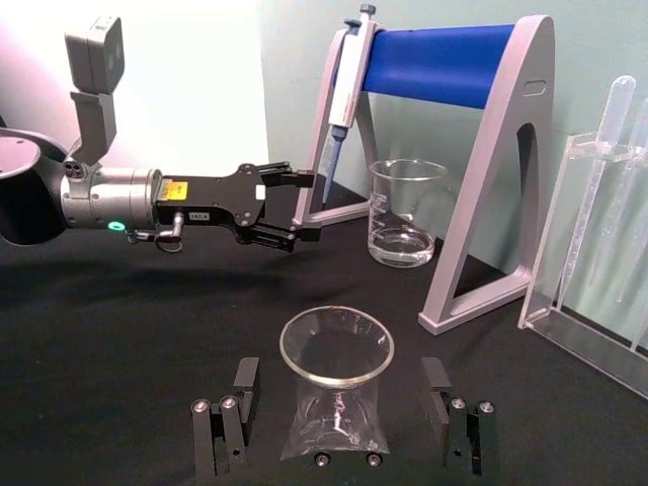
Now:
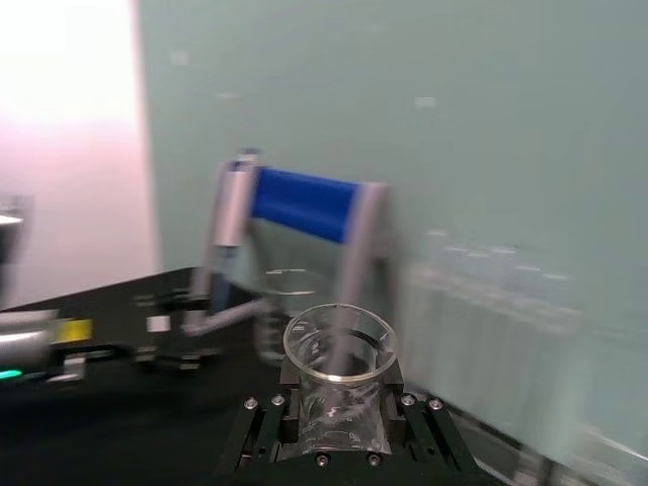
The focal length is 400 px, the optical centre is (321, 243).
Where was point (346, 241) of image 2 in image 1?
[484, 101]
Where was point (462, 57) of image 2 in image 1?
out of view
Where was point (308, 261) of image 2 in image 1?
[427, 155]
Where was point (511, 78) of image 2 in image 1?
out of view
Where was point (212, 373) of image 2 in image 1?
[314, 264]
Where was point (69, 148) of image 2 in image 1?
[186, 46]
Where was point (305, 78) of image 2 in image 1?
out of view
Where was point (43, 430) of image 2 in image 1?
[154, 294]
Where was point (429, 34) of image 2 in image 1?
out of view
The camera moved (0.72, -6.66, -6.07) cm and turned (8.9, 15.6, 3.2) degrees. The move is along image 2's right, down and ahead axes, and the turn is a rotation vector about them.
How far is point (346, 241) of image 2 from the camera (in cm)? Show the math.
Same point in image 1: (484, 101)
Lens distortion: small
With the camera's turn undone = (484, 101) rotated by (-8.9, -15.6, -3.2) degrees = (357, 170)
Parallax in y = 170 − 241 = -71 px
Pixels from centre = 170 − 243 = -73 px
Depth = (focal length × move down − pixels from centre × move ahead) / parallax = (400 × (-6.66) − (-73) × (-6.07)) / (-71) = (-2664 − 443.11) / (-71) = -3107.11 / (-71) = 43.8 cm
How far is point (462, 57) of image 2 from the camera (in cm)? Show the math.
Same point in image 1: out of view, so can't triangulate
Estimated depth ≈ 40.6 cm
